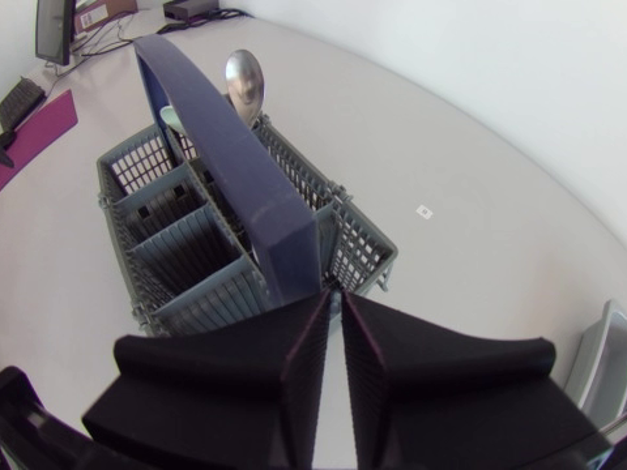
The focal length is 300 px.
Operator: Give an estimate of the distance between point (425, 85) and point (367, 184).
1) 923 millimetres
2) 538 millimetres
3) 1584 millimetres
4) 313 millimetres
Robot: 4
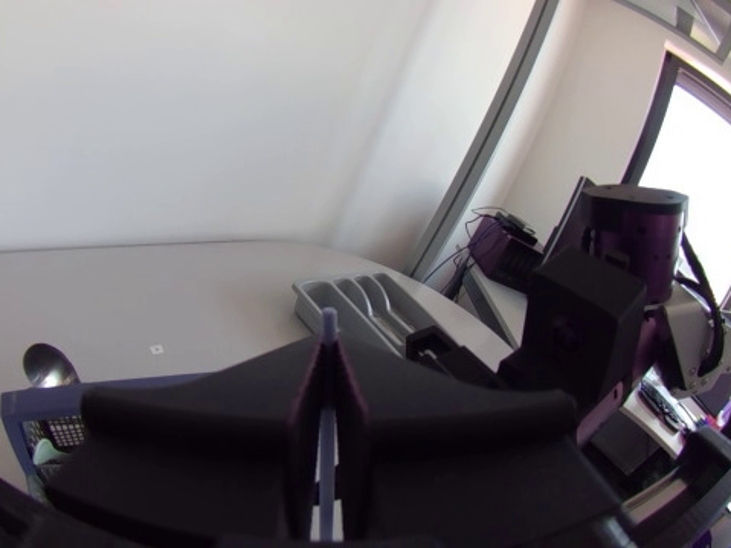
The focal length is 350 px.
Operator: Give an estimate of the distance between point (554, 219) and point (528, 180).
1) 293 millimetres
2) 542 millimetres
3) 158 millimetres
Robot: 1
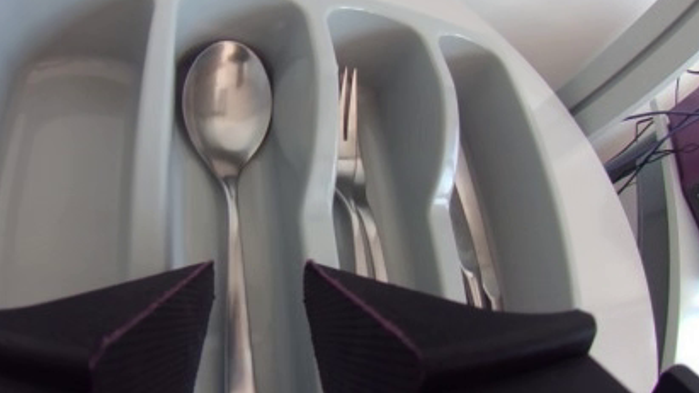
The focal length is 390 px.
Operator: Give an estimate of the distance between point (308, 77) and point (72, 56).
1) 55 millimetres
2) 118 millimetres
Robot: 2
